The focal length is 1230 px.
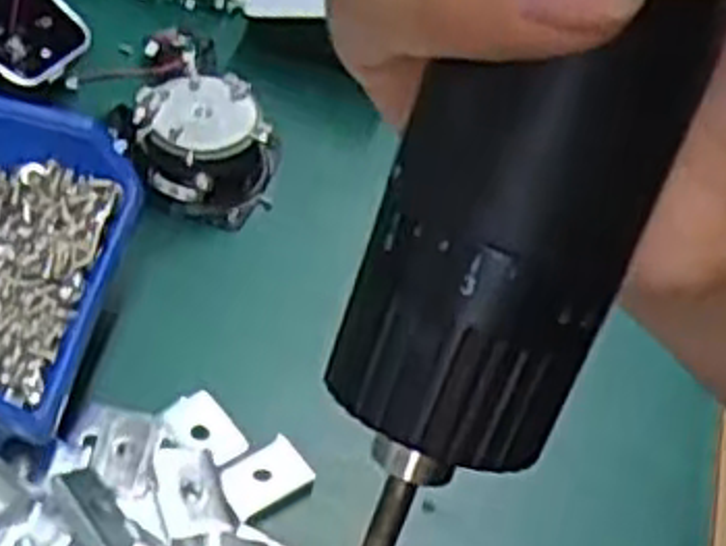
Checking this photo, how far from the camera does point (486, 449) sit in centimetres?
16.8

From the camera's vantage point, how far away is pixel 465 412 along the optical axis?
16.6 cm

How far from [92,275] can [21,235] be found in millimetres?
28

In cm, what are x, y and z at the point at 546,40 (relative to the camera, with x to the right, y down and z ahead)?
(2.1, -2.6, 14.5)

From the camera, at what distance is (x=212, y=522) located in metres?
0.352

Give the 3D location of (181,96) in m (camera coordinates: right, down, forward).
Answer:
(-0.067, -0.065, 0.452)

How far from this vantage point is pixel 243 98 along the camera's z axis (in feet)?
1.492

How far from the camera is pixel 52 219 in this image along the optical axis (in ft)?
1.261

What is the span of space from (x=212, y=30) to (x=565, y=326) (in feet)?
1.276

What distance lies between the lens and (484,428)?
167 millimetres

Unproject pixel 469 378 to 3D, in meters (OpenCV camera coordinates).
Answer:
(0.014, 0.014, 0.164)

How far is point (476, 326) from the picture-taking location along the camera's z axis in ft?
0.530

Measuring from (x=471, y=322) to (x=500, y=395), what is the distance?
0.46 inches

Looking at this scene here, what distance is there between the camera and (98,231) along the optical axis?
384mm

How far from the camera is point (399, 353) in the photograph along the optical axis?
166 mm
